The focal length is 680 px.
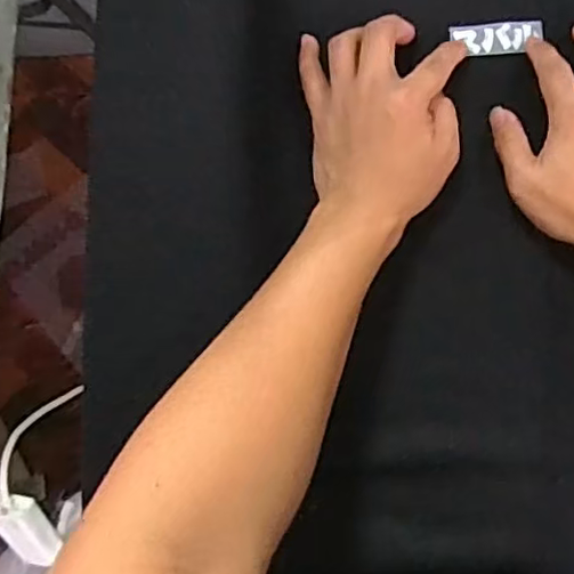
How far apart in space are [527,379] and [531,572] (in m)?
0.12

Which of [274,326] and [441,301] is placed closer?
[274,326]

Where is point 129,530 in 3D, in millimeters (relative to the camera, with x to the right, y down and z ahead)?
(-63, 99, 310)

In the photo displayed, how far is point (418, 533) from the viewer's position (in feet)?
1.49

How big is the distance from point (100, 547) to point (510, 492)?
0.878 ft

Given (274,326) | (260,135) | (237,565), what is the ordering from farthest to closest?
1. (260,135)
2. (274,326)
3. (237,565)

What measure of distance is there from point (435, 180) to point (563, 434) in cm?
19.0

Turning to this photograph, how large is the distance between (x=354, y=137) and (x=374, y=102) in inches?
1.05

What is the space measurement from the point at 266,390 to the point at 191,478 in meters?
0.06

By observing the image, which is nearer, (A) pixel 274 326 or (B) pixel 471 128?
(A) pixel 274 326

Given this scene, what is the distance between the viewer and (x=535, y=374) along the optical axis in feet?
1.49

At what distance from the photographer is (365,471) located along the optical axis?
1.500 ft

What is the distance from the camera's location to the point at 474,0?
482 millimetres

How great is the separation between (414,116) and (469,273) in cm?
11.5

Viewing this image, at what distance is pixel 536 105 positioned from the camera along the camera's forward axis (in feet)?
1.48

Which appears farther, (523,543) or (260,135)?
(260,135)

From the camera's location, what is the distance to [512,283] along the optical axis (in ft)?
1.50

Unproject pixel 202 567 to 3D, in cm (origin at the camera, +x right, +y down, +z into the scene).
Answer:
(-3.4, 11.9, 31.8)

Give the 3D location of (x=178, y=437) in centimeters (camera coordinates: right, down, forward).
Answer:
(-4.8, 6.8, 33.8)

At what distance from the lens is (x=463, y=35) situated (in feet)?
1.56

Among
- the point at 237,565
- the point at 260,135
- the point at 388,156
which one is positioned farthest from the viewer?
the point at 260,135

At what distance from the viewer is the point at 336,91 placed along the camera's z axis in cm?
45.1

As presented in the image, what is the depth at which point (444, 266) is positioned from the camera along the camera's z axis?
462 millimetres
